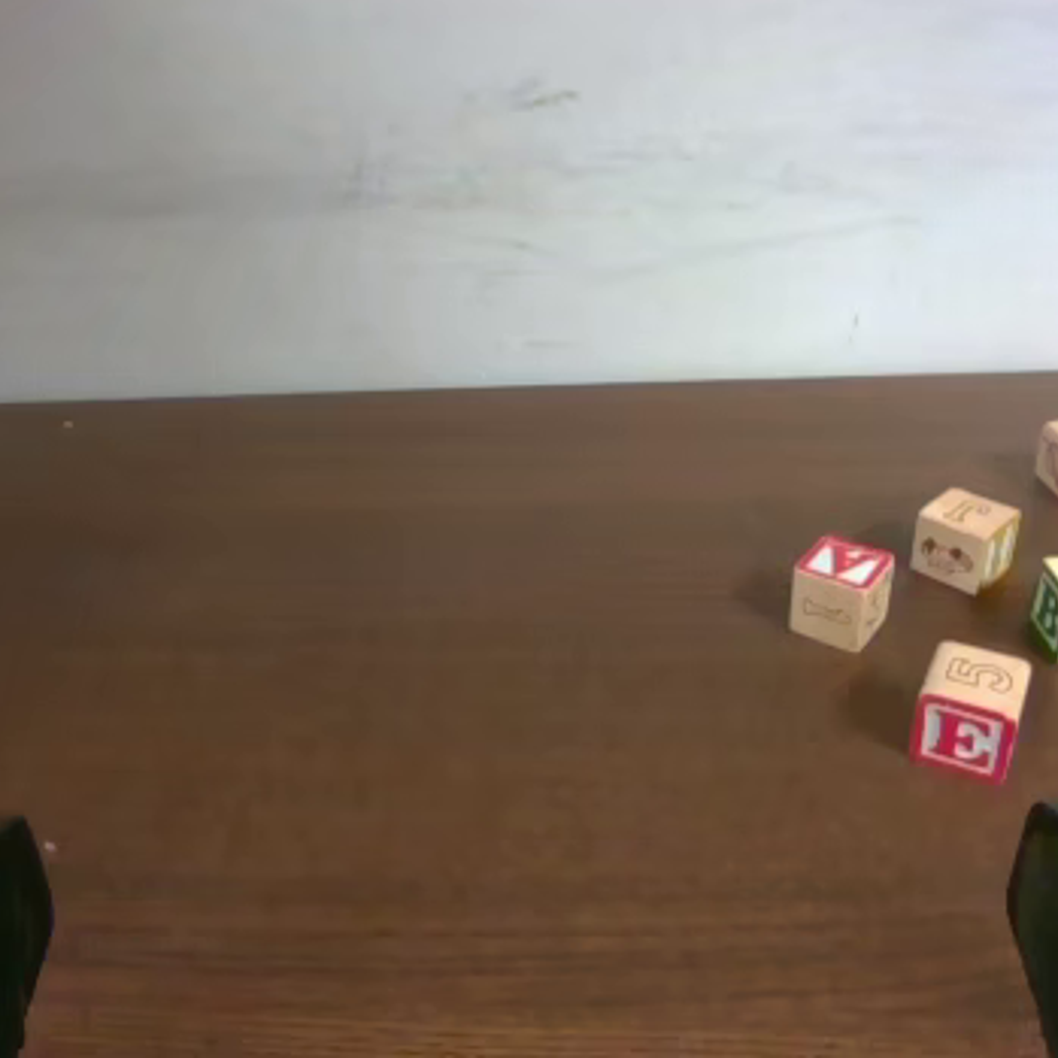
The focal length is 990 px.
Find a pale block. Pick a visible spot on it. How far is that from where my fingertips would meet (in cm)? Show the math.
Where the fingertips would meet: pixel (526, 864), depth ≈ 9.5 cm
Pale block: pixel (968, 525), depth ≈ 40.0 cm
Ahead = object depth − fingertip depth = 40.0 − 9.5 = 30.5 cm
Right of the fingertips ≈ 17.7 cm
Down from the fingertips ≈ -3.0 cm
Straight-line distance = √(ahead² + right² + down²) = √(30.5² + 17.7² + (-3.0)²) = 35.4 cm
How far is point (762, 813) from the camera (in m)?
0.32
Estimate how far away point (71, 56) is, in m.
0.55
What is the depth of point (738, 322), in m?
0.60
